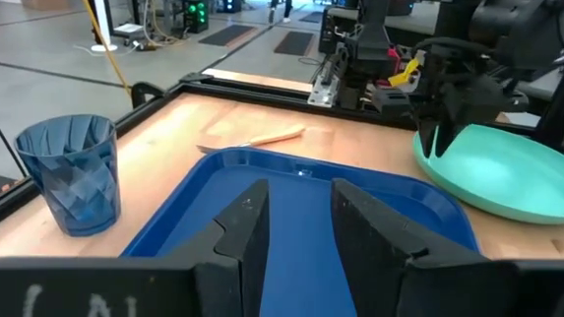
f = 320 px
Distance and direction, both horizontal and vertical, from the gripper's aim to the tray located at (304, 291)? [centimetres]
right 2.4 cm; down 18.6 cm
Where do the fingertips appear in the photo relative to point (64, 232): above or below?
above
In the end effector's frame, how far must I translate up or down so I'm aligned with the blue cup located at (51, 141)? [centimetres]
down 5.9 cm
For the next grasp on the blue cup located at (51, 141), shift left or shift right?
left
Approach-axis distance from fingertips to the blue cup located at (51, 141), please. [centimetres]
about 22.2 cm
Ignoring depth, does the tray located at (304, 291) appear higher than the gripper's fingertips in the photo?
no
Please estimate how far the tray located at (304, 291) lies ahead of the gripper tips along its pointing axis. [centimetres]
about 14.4 cm
